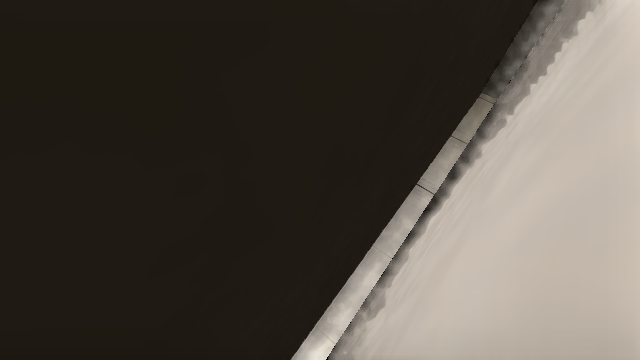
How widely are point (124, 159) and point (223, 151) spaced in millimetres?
39

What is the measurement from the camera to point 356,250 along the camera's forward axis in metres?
0.81

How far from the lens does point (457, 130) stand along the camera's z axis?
1.60 meters

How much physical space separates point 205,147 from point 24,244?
0.06 m

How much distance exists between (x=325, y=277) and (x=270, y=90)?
52.9cm

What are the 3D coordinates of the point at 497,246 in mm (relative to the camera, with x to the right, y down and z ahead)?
(50, 19, 80)

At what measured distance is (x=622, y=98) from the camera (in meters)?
0.06

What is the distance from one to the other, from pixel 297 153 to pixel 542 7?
1.74m

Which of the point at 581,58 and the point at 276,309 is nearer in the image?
the point at 581,58

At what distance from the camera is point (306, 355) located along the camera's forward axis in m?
1.02

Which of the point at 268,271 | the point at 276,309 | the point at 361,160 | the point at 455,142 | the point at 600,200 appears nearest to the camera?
the point at 600,200

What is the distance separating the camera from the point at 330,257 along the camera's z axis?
19.79 inches

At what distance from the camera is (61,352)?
0.11m

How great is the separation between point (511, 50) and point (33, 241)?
1.95 metres

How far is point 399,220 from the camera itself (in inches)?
51.37

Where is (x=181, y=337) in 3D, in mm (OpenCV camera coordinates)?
(-90, 103, 186)

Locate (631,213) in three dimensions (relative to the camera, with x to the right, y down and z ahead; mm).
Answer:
(42, 5, 39)

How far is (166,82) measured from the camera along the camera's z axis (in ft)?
0.27

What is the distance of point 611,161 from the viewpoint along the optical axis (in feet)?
0.17

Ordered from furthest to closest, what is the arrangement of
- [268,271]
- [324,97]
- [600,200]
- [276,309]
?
[276,309] → [268,271] → [324,97] → [600,200]

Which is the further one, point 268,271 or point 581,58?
point 268,271

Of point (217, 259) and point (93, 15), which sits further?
point (217, 259)

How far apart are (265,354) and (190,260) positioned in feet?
1.48
